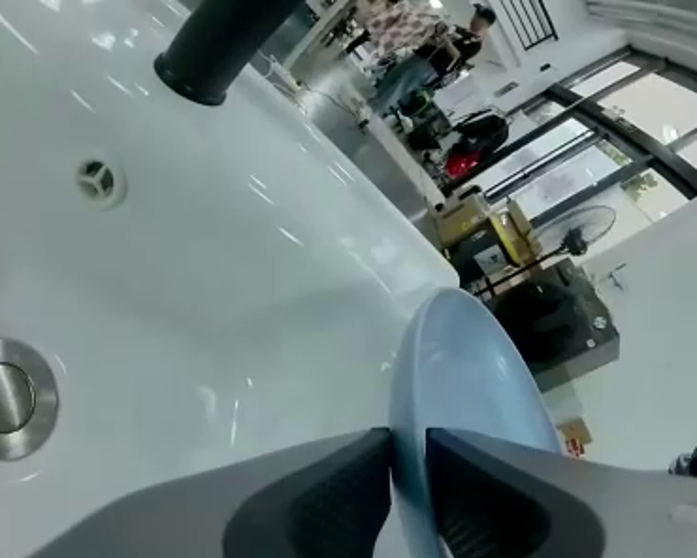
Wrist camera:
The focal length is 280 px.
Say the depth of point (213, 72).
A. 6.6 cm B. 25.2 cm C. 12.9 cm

C. 12.9 cm

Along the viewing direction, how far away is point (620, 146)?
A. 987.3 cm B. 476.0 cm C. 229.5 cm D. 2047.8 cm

C. 229.5 cm

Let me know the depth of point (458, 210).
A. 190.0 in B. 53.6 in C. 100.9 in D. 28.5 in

C. 100.9 in

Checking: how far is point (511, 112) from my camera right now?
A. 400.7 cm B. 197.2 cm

A. 400.7 cm

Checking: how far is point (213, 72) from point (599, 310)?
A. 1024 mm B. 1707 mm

B. 1707 mm

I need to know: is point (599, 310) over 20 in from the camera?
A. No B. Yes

B. Yes

